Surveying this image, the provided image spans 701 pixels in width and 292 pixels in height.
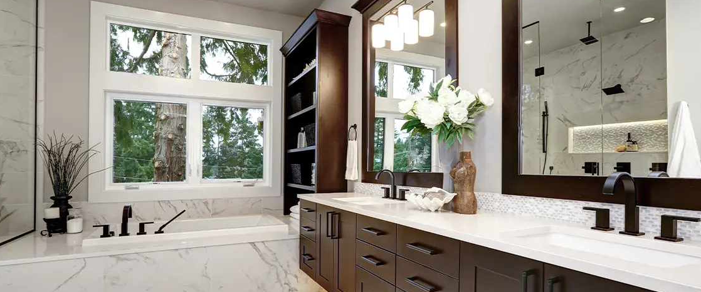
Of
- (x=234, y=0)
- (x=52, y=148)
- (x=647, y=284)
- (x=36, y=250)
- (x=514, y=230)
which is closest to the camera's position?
(x=647, y=284)

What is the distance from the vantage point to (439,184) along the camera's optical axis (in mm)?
2120

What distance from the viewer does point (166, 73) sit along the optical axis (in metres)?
3.70

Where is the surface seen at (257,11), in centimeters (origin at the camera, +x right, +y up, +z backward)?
(-101, 146, -405)

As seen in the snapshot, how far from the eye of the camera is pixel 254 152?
408 centimetres

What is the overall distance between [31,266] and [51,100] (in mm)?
1608

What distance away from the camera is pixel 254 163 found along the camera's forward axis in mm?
4079

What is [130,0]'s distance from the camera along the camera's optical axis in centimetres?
354

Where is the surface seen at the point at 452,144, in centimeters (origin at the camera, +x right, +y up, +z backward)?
(48, 1, -178)

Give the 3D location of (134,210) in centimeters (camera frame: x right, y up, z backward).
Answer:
(-203, -61, -349)

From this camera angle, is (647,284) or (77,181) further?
(77,181)

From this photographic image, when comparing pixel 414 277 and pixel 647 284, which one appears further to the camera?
pixel 414 277

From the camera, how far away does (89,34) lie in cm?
337

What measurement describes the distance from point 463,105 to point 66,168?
3336mm

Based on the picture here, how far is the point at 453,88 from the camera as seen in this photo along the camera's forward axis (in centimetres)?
182

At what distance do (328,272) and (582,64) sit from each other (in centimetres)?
174

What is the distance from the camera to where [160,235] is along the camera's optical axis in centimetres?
286

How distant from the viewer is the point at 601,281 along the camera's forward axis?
32.5 inches

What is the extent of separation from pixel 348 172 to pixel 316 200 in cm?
55

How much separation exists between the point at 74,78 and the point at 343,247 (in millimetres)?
2951

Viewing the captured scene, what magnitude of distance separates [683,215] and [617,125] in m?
0.33

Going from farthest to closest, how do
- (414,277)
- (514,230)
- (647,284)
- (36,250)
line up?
(36,250), (414,277), (514,230), (647,284)

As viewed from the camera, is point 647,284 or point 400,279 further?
point 400,279
